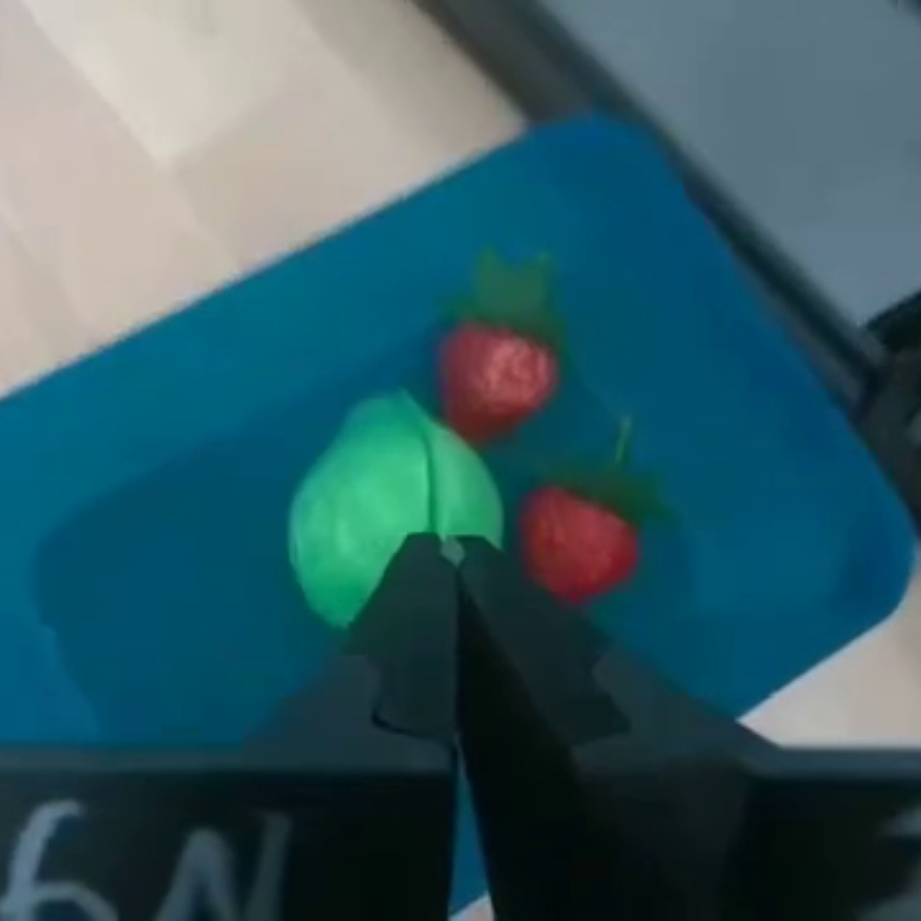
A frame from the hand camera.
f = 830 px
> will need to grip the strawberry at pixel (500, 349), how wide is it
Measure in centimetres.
3.0
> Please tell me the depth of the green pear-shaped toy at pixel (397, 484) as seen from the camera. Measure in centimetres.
18.4
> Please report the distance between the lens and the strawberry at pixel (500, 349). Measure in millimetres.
213
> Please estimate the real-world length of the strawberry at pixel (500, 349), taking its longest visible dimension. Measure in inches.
1.8
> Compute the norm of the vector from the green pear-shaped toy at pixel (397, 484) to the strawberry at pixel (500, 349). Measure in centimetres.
5.2
